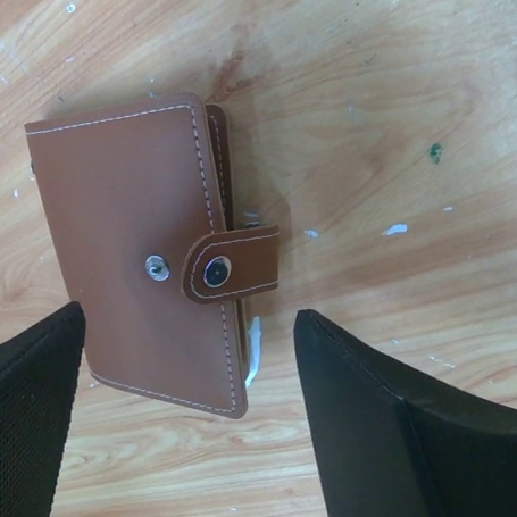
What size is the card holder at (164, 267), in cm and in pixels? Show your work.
Physical size ≈ 10.4 cm
Opposite edges: (131, 105), (211, 412)
Size in pixels = √((211 - 131)² + (412 - 105)²) = 317 px
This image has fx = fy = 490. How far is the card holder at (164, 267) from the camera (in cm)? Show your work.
Depth = focal length × physical size / size in pixels = 490 × 10.4 / 317 = 16.1 cm
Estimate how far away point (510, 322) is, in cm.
15.1
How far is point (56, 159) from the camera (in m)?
0.16
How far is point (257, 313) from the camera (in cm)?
18.2
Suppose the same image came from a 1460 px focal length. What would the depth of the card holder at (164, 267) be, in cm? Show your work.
Depth = focal length × physical size / size in pixels = 1460 × 10.4 / 317 = 47.9 cm
